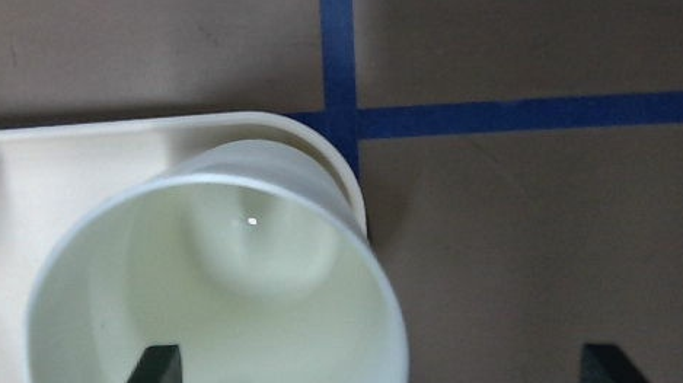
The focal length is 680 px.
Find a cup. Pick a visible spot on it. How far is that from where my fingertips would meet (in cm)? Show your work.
Where the fingertips would meet: pixel (388, 360), depth ~ 16.0 cm
Cup: pixel (236, 259), depth ~ 21.8 cm
Forward = object depth - fingertip depth = 21.8 - 16.0 = 5.8 cm
Right of the fingertips ~ -4.4 cm
Down from the fingertips ~ -1.2 cm
Distance = sqrt(forward**2 + right**2 + down**2) = sqrt(5.8**2 + (-4.4)**2 + (-1.2)**2) = 7.4 cm
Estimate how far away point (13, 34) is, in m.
0.205
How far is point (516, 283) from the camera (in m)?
0.221
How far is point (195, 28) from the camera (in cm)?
20.5
